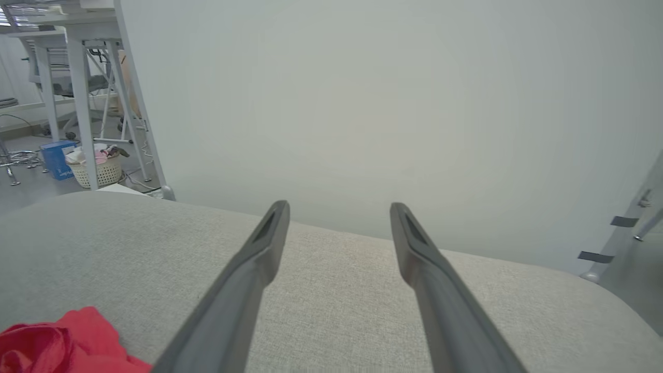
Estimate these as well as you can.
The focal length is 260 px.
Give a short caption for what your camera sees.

Gripper over a grey surface beside a pale panel

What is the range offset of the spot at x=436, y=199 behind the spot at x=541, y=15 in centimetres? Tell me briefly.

by 18.2 cm

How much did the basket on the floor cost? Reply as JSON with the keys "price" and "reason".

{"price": null, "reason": "The photo doesn't show what the basket cost."}

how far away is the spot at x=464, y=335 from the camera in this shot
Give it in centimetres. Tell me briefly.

About 5.8 cm.

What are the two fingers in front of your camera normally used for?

They are used to grasp and hold objects.

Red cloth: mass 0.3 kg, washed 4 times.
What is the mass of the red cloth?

The red cloth has a mass of 0.3 kg.

